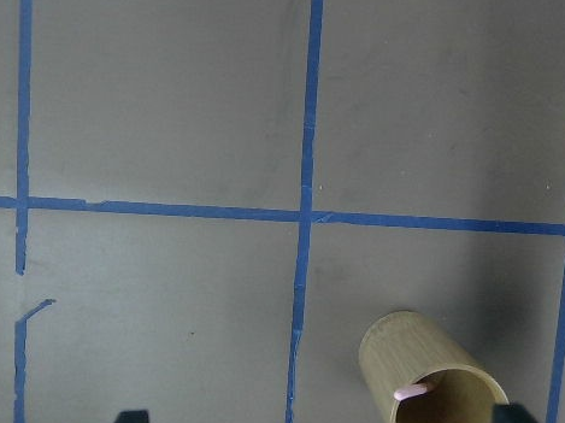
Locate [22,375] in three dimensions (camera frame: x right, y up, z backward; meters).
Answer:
(-0.233, -0.147, -0.498)

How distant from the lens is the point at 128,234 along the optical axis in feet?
1.601

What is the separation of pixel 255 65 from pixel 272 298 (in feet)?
0.663

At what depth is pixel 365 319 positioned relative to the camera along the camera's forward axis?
1.642 feet

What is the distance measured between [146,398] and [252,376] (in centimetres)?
9.8

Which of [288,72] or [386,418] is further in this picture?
[288,72]

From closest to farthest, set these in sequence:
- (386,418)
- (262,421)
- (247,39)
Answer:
(386,418) → (247,39) → (262,421)

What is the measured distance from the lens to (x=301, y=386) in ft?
1.656

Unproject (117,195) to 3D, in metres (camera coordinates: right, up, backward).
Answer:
(-0.143, 0.014, -0.484)

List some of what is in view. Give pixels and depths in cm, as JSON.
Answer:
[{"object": "cylinder", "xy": [430, 404], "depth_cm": 47.6}]

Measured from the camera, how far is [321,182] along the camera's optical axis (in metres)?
0.487

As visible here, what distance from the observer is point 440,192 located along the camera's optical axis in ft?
1.610

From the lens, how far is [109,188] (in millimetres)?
484

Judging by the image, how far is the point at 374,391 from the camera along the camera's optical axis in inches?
17.10

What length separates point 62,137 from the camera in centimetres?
47.9

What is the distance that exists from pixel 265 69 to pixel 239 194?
0.358 ft

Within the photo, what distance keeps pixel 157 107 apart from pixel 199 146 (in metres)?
0.048

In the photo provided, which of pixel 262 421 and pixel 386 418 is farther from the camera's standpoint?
pixel 262 421
